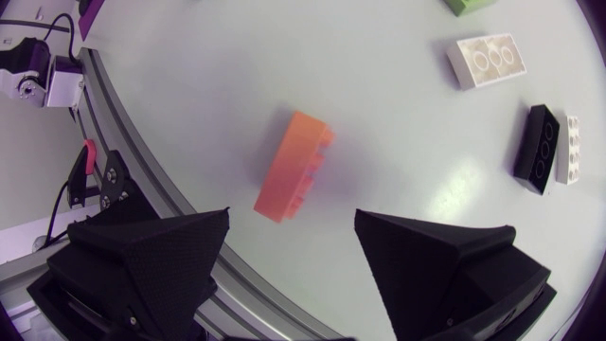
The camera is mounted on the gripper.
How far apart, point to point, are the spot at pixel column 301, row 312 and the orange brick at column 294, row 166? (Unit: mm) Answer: Approx. 133 millimetres.
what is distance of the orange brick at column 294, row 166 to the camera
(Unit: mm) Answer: Approx. 115 millimetres.
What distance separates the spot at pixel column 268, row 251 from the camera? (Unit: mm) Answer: Approx. 159 millimetres.
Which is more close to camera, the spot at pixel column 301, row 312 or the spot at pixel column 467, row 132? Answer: The spot at pixel column 467, row 132.
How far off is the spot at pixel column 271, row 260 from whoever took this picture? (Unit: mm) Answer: Approx. 159 millimetres.
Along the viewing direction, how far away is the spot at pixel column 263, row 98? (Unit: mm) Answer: Approx. 149 millimetres.
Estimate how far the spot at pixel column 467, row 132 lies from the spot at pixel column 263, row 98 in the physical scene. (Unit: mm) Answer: Approx. 148 millimetres.
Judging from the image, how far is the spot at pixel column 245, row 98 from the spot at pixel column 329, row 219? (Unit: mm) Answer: Approx. 106 millimetres.
